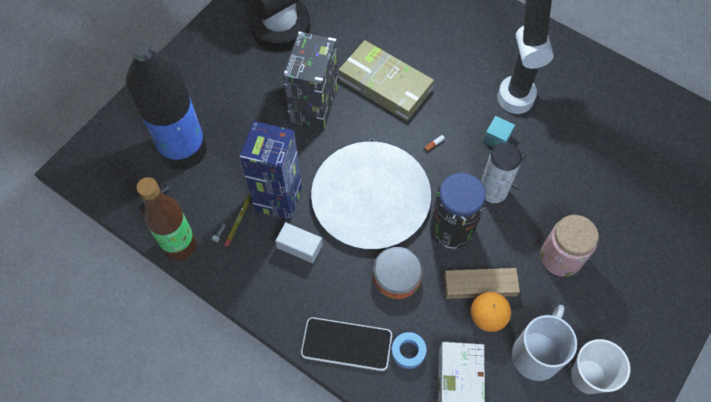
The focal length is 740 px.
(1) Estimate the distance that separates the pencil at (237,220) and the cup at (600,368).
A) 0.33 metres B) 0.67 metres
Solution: B)
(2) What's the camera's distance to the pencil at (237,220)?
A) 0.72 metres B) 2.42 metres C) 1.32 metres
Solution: C)
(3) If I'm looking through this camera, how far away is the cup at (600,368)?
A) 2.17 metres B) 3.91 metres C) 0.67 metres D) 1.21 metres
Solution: D)
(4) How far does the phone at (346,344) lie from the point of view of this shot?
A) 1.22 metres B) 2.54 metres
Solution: A)
